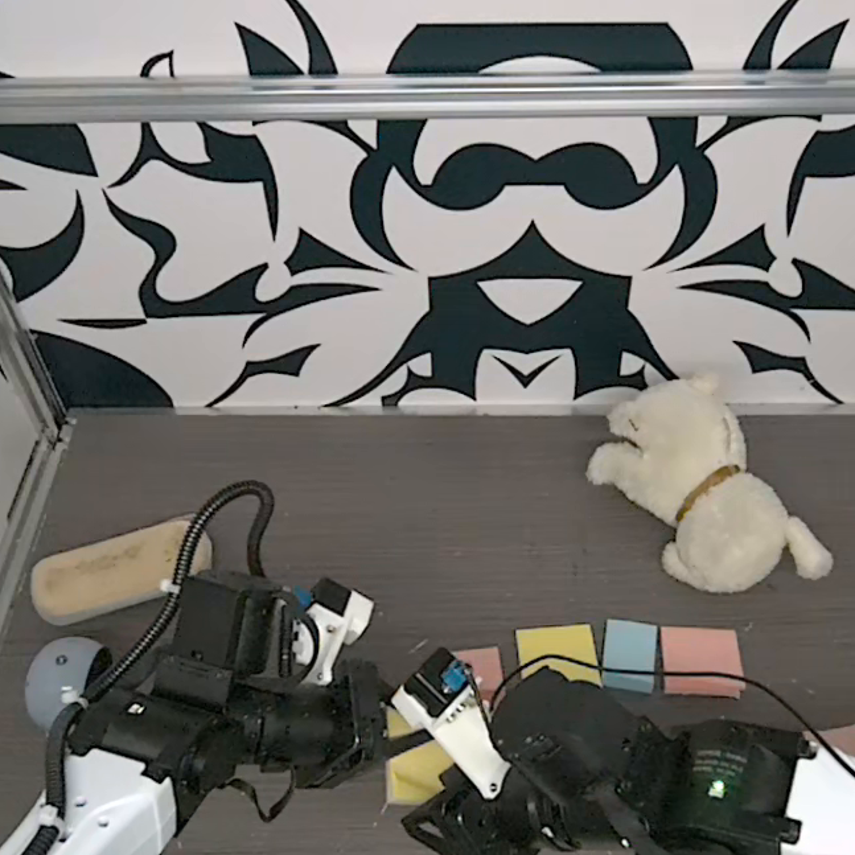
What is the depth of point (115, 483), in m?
1.201
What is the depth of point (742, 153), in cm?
100.7
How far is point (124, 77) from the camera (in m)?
0.939
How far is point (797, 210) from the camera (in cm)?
106.0
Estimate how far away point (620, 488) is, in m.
1.088
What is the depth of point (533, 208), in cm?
105.3
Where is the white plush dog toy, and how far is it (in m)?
(678, 451), 1.054 m
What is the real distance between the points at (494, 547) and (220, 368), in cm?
41.1
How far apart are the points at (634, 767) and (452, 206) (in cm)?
69.6
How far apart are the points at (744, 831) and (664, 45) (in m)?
0.721
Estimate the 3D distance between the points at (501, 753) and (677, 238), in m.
0.725
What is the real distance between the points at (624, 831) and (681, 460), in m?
0.577
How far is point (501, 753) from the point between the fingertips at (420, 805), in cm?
20.2
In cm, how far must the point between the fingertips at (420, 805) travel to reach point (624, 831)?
22.0
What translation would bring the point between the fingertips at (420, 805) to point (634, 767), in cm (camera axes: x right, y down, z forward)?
12.7, -7.1, -17.2
